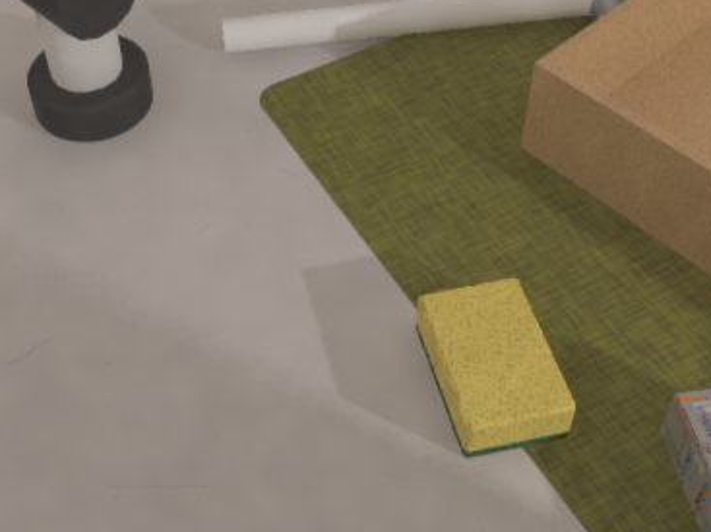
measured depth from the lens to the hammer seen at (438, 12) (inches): 33.2
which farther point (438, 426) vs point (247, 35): point (247, 35)
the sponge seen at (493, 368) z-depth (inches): 25.1
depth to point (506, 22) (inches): 33.8
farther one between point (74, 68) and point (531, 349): point (74, 68)
